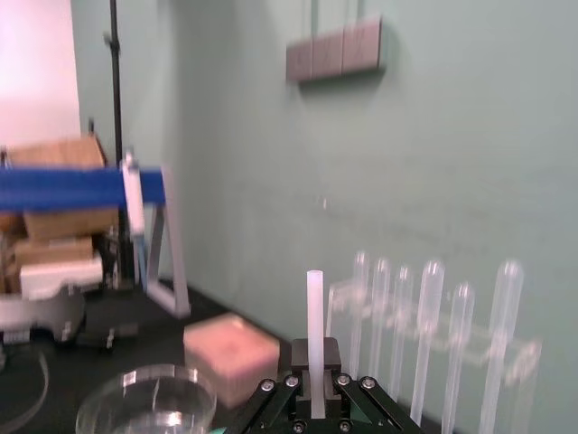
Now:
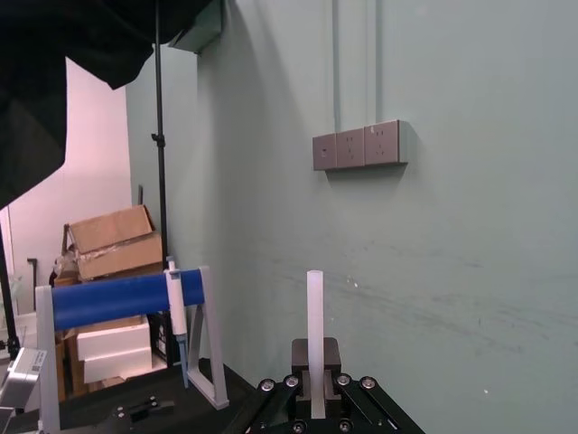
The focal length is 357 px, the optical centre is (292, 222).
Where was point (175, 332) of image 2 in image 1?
[132, 232]
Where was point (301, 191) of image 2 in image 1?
[270, 108]
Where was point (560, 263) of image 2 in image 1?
[531, 161]
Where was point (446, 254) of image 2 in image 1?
[419, 162]
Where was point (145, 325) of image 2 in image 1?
[98, 261]
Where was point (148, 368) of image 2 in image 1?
hidden
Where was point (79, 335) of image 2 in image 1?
[23, 272]
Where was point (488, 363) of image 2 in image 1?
[452, 268]
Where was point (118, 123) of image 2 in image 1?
[64, 46]
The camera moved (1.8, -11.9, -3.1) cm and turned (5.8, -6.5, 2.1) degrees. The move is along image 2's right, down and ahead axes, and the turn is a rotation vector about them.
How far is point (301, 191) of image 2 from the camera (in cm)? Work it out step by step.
Match in image 1: (270, 108)
Lens distortion: small
Without the rotation = (270, 108) rotated by (-5.8, 6.5, -2.1) degrees = (307, 147)
Disparity in y = 147 - 191 = -44 px
Pixels from centre = 147 - 222 = -75 px
Depth = (focal length × move down - pixels from centre × move ahead) / disparity = (357 × (-11.9) - (-75) × (-3.1)) / (-44) = (-4248.3 - 232.5) / (-44) = -4480.8 / (-44) = 101.8 cm
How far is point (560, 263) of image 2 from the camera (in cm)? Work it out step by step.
Match in image 1: (531, 161)
Lens distortion: small
Without the rotation = (531, 161) rotated by (-5.8, 6.5, -2.1) degrees = (589, 184)
Disparity in y = 184 - 263 = -79 px
Pixels from centre = 184 - 222 = -38 px
Depth = (focal length × move down - pixels from centre × move ahead) / disparity = (357 × (-11.9) - (-38) × (-3.1)) / (-79) = (-4248.3 - 117.8) / (-79) = -4366.1 / (-79) = 55.3 cm
